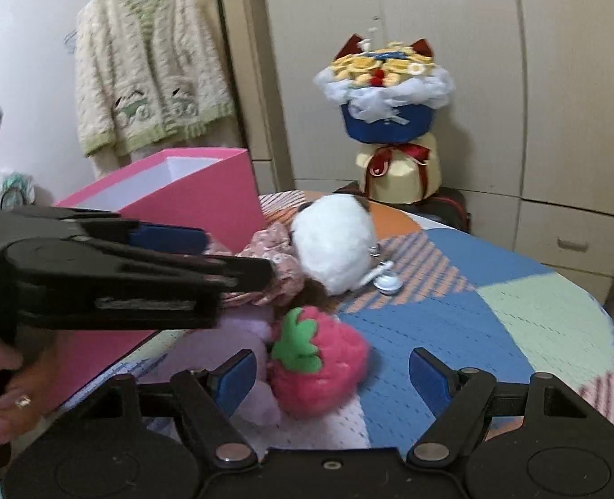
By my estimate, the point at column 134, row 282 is 9.5 centimetres from the camera.
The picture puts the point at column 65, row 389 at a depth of 20.0 centimetres.
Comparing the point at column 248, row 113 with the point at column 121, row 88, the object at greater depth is the point at column 248, row 113.
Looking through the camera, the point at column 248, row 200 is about 30.7 centimetres away.
